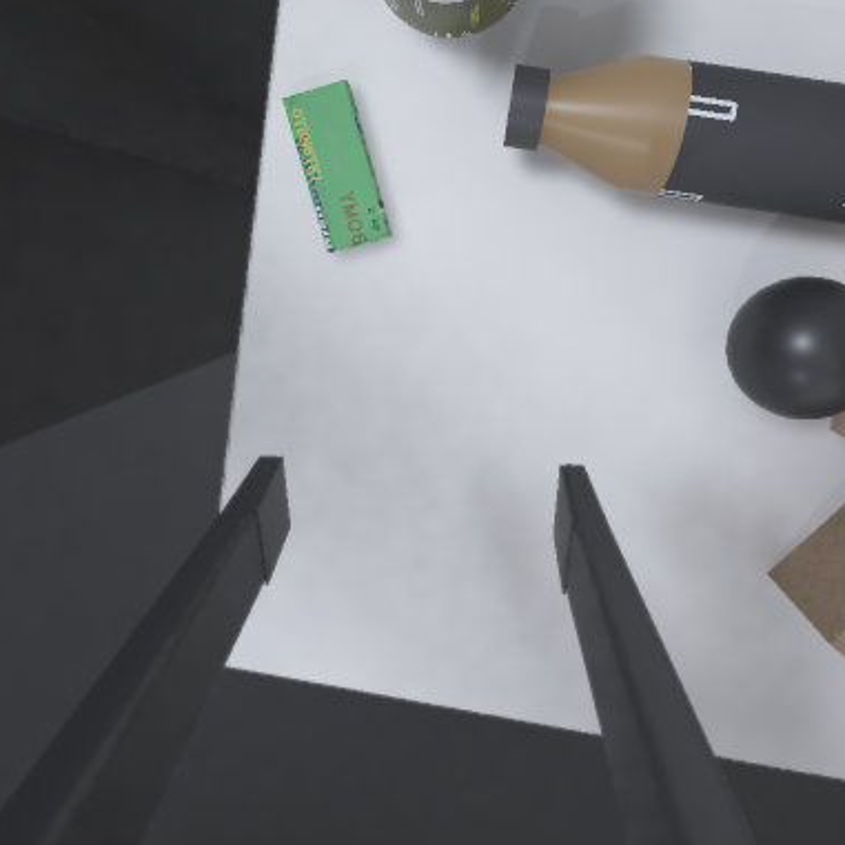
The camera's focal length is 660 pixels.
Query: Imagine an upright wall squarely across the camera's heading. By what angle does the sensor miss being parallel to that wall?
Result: About 75°
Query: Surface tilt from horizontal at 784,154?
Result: About 17°
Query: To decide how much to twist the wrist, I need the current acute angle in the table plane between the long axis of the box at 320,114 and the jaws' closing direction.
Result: About 74°
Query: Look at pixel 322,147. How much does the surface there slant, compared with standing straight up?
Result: About 90°
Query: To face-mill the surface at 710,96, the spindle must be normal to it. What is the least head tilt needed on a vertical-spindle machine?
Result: About 20°
